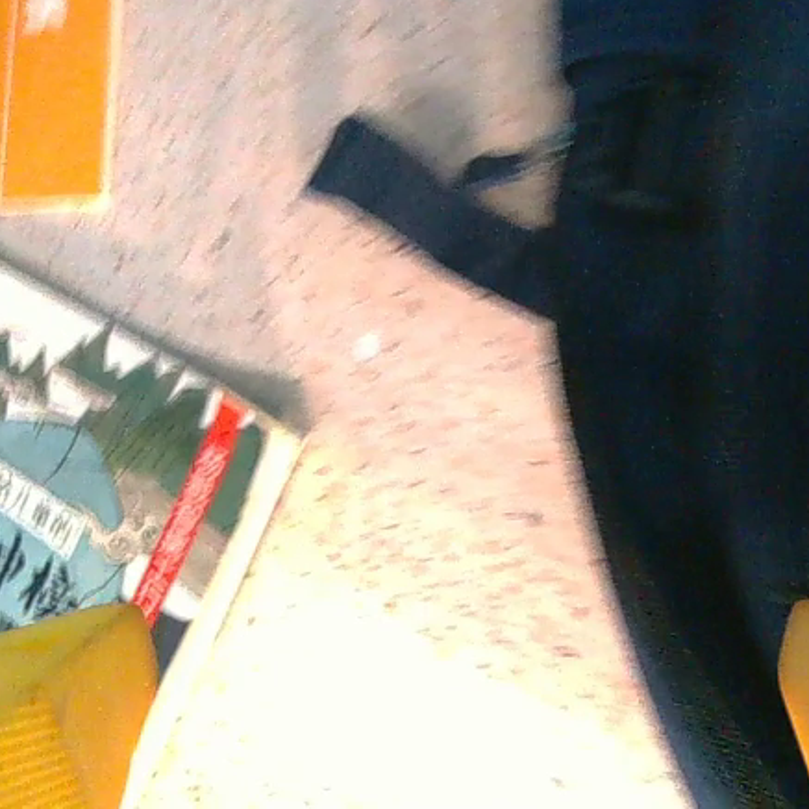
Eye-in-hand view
> In a horizontally mirrored copy of this shot, the grey-teal book near (47,458) sits on which side of the black strap near (435,219), left or right?
Right
> Does moving the orange booklet near (47,60) leftward, as the camera sees it, eat into the gap between it and the black strap near (435,219)?
No
> If this picture were rotated 90 degrees counterclockwise, which of the grey-teal book near (47,458) or the orange booklet near (47,60) would be further left?
The orange booklet
> Taking image rows numbered from the bottom, is the row of the black strap near (435,219) minus the row of the grey-teal book near (47,458) negative or positive?
Positive
> A scan reads the image's pixels row by row starting from the top. Which does it reach first, the orange booklet near (47,60) or the black strap near (435,219)?
The orange booklet
